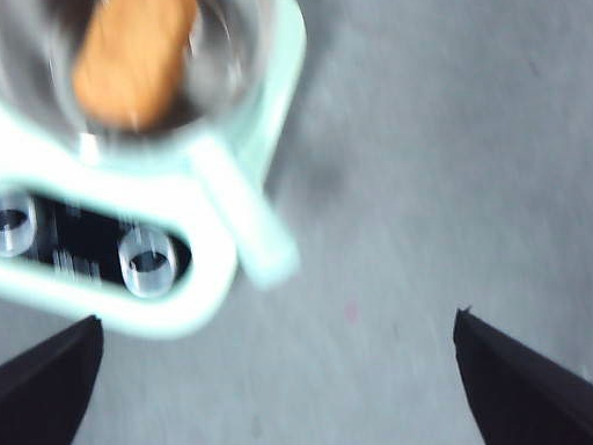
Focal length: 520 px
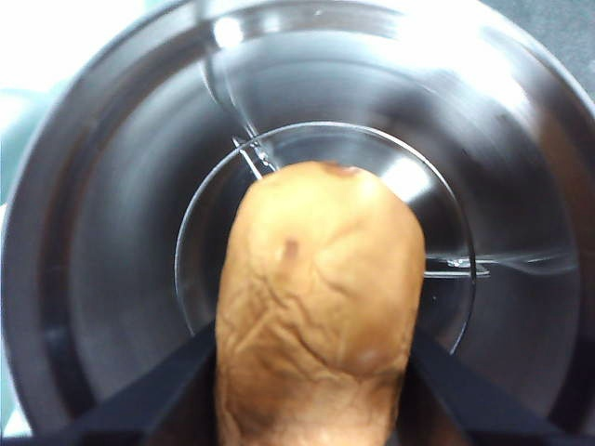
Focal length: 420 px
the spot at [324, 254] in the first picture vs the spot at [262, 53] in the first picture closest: The spot at [262, 53] in the first picture.
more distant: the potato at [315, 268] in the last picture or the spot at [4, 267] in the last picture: The spot at [4, 267] in the last picture.
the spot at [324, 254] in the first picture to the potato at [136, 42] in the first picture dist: 0.213 m.
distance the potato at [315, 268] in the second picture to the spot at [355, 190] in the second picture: 0.018 m.
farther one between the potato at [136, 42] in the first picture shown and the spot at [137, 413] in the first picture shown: The spot at [137, 413] in the first picture shown.
